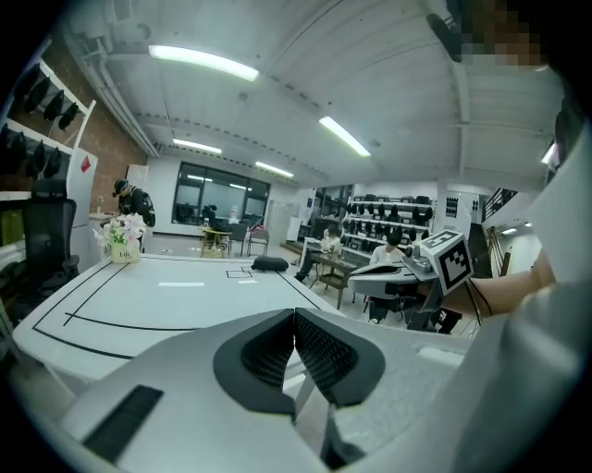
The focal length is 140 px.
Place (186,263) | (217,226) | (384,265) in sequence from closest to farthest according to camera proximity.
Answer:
(384,265) < (186,263) < (217,226)

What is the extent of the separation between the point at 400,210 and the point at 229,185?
5424 mm

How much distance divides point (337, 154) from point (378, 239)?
2.23 meters

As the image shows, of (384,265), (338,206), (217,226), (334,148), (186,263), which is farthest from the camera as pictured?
(338,206)

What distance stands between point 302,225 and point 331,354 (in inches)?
221.39

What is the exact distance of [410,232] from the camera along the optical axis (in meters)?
2.26

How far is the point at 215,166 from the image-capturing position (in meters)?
4.35

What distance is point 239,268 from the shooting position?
0.60 m

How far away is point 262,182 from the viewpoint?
5.30m

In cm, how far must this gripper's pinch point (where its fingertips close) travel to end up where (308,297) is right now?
38.9

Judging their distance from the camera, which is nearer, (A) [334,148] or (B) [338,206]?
(A) [334,148]

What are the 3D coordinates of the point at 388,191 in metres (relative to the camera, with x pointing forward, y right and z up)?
(3.602, 2.773, 1.348)

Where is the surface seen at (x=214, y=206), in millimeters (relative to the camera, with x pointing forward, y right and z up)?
(3463, -2230, 834)

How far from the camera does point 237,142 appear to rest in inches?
113.27

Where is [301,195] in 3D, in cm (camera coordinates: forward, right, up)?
(545.5, 21.5, 166.6)

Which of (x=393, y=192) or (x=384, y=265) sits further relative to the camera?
(x=393, y=192)

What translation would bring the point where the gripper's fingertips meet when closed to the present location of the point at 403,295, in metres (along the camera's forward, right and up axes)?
(0.054, 0.148, -0.031)

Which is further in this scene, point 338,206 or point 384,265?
point 338,206

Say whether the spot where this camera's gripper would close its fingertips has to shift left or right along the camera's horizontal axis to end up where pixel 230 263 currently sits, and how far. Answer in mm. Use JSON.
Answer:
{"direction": "left", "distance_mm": 322}

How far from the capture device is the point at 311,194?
553.7 centimetres

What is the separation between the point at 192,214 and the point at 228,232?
341.7 cm

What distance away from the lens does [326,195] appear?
16.392 ft

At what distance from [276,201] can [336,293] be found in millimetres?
4009

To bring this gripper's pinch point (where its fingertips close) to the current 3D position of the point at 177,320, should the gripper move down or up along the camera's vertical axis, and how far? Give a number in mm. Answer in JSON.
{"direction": "down", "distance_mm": 128}

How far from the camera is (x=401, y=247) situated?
240.8cm

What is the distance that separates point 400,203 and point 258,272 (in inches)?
122.14

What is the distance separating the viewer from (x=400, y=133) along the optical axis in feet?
5.32
